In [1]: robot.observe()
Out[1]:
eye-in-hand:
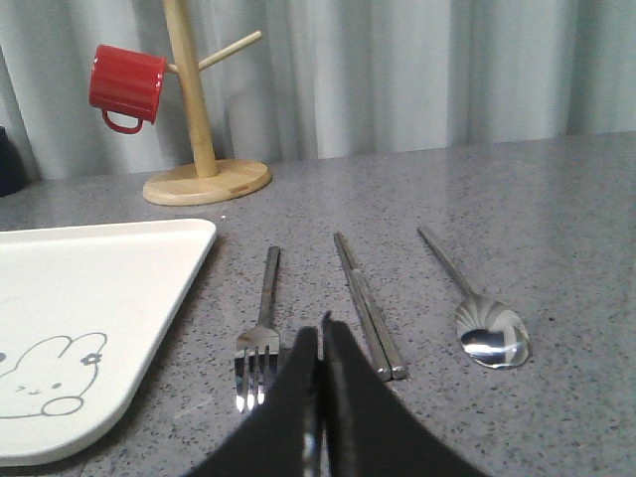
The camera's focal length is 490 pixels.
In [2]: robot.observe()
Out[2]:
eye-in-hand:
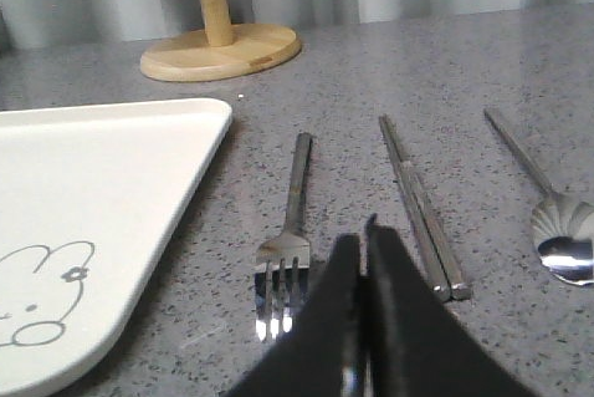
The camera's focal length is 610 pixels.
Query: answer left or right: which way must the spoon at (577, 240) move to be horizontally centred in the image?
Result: Left
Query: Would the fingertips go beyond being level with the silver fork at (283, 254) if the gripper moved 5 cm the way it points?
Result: No
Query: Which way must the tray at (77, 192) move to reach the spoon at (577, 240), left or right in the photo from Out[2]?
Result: Right
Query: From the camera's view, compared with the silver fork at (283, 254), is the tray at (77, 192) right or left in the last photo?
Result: Left
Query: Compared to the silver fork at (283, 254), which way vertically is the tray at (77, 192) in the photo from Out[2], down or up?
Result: Up
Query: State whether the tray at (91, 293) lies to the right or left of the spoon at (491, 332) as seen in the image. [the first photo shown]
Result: Left
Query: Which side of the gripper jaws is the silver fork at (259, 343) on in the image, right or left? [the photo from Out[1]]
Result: Left
